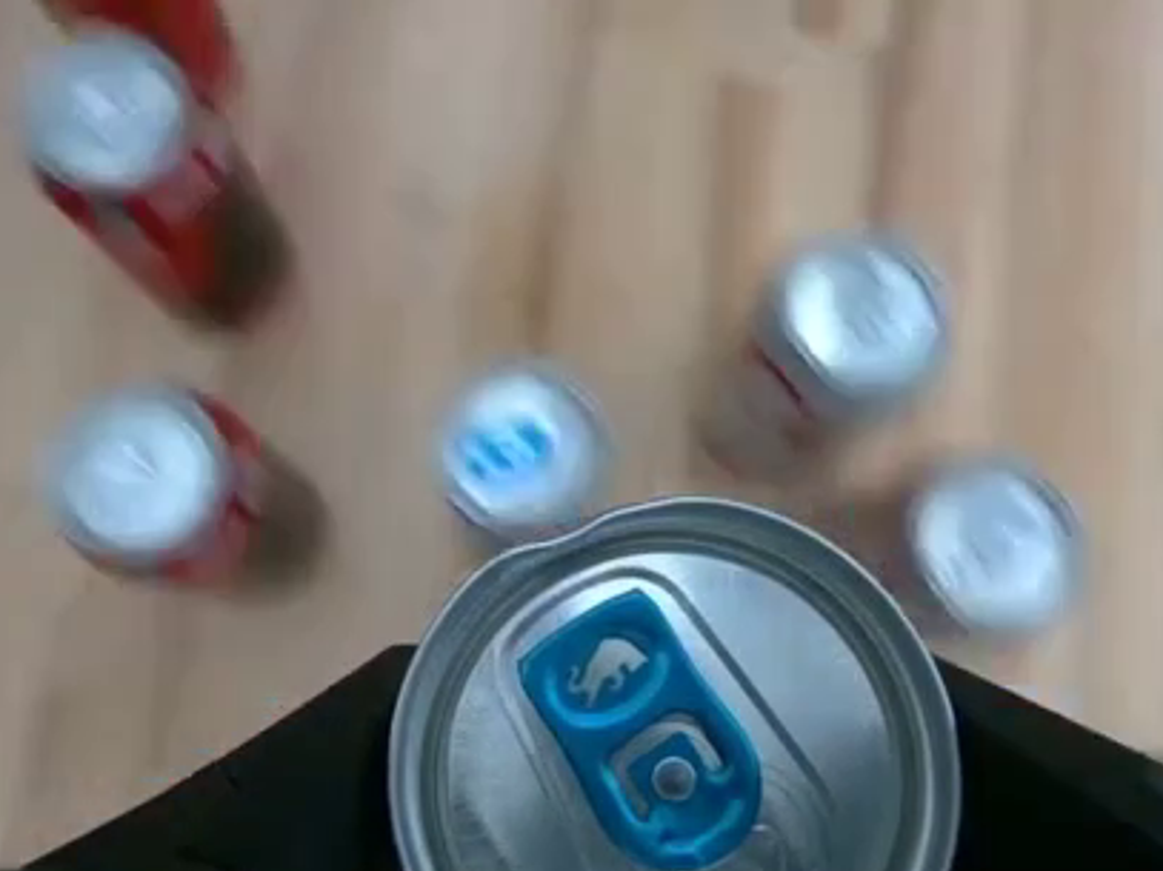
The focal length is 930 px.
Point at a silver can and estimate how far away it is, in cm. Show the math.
Location: (678, 772)
Opposite edges: (392, 762), (955, 762)
Apparent span = 955 - 392 = 563 px
True span ≈ 5.1 cm
Depth = focal length · true span / apparent span = 930 · 5.1 / 563 = 8.4 cm
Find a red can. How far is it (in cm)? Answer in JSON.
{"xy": [144, 172], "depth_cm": 29.6}
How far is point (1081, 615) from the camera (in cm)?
40.9
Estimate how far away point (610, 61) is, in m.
0.442
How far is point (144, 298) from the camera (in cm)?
41.3
